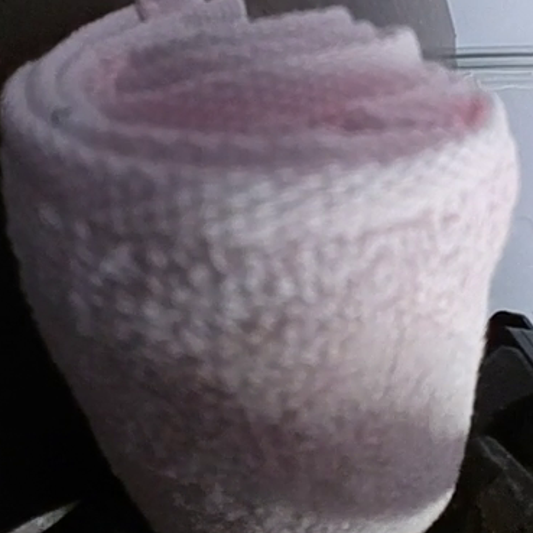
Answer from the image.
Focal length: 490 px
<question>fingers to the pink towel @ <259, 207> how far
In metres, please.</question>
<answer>0.075</answer>
